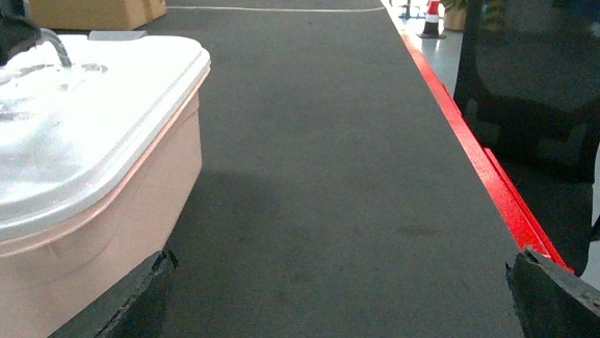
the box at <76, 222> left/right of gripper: left
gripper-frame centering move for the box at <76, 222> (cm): left 13.4; down 7.1
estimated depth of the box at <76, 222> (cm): 23.1
